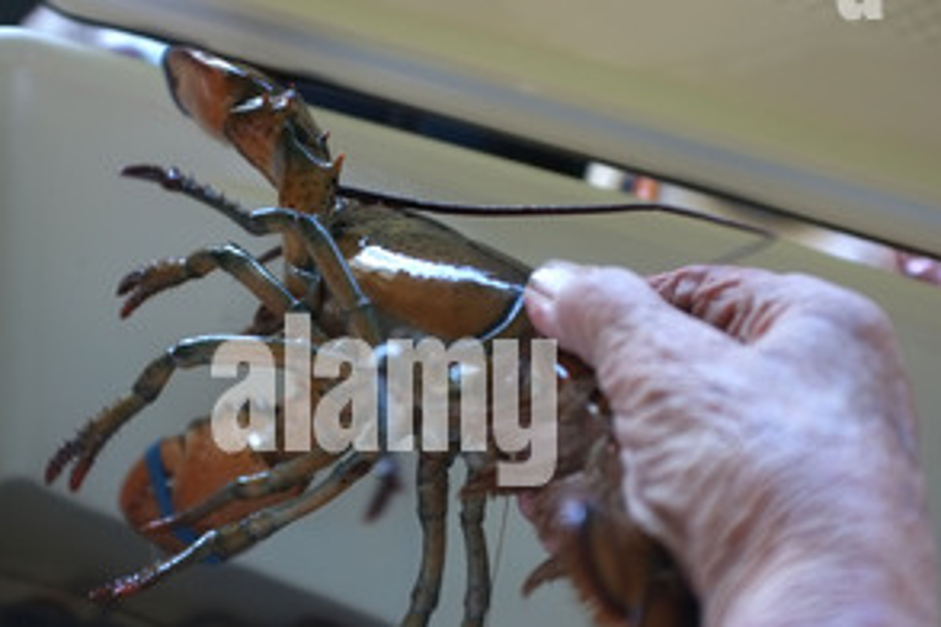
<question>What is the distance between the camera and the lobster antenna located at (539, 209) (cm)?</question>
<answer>72.3 cm</answer>
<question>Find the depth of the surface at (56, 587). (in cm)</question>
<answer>81.8 cm</answer>
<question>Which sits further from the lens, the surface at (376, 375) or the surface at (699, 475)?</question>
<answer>the surface at (376, 375)</answer>
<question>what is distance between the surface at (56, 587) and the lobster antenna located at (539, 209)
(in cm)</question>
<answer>23.2 cm</answer>
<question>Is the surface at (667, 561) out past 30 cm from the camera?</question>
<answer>yes</answer>
